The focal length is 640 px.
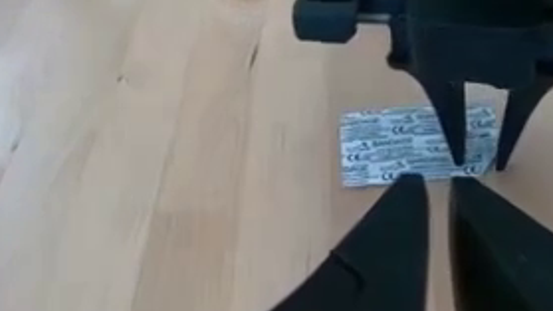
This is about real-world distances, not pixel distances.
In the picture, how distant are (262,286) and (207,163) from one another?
8.9 cm

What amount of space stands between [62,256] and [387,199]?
0.937ft

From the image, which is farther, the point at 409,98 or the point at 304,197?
the point at 409,98

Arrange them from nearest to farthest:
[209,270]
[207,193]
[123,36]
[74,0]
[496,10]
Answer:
[496,10]
[209,270]
[207,193]
[123,36]
[74,0]

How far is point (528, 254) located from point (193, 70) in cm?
37.8

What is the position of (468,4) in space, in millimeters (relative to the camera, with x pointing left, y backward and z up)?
(-71, -227, 55)

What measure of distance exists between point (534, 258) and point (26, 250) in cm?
32.6

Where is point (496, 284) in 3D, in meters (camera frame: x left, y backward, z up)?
(-0.027, -0.076, -0.016)

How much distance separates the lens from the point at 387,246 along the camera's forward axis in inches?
3.05

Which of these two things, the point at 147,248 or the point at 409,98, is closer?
the point at 147,248

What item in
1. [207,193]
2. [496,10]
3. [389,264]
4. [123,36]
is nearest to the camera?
[389,264]

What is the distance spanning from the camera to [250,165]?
1.212 feet

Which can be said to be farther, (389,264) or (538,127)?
(538,127)

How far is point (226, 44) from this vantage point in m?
0.449

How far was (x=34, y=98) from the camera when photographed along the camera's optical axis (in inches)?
17.50

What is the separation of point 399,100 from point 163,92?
0.152 m

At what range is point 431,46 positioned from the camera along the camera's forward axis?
0.759 feet

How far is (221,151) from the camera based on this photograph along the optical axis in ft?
1.250

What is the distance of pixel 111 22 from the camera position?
19.36 inches

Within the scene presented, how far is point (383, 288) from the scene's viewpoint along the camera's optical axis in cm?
6.8

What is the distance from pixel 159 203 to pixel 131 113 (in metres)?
0.079

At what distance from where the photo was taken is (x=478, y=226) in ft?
0.274

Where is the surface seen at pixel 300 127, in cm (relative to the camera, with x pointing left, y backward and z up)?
(-1.5, -38.2, 1.7)
